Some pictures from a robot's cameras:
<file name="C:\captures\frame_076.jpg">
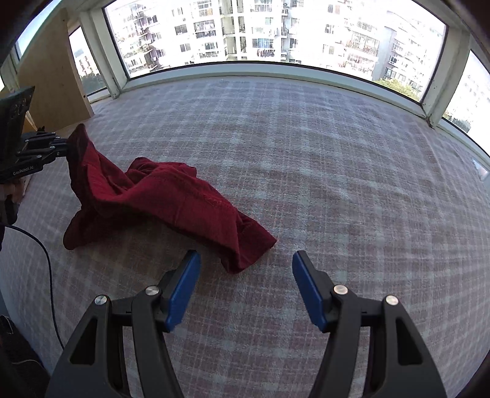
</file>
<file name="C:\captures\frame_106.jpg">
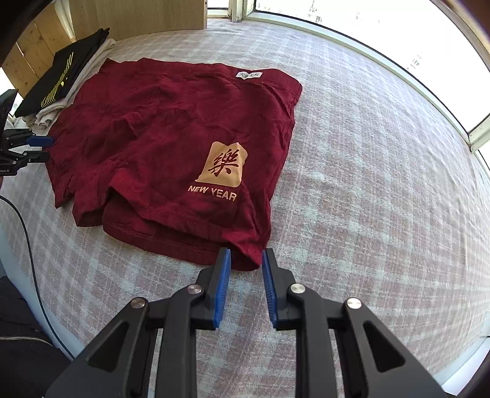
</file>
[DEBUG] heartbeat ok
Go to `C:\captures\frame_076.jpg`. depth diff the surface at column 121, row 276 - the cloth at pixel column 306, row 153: -6.1 cm
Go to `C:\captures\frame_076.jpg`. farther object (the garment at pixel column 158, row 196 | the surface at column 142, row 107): the surface at column 142, row 107
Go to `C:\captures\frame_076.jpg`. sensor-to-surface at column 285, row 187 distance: 20.6 cm
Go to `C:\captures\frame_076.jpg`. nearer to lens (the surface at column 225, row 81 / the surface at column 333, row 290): the surface at column 333, row 290
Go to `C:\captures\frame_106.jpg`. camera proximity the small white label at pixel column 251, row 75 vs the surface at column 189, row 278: the surface at column 189, row 278
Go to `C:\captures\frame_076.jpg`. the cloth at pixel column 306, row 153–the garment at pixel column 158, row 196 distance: 18.3 cm
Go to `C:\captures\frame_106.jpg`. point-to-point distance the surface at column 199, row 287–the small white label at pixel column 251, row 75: 23.0 cm
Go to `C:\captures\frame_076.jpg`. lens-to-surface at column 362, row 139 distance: 23.7 cm
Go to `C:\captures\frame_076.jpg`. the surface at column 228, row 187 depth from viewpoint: 21.0 cm
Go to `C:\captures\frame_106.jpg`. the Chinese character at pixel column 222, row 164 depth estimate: 14.8 cm
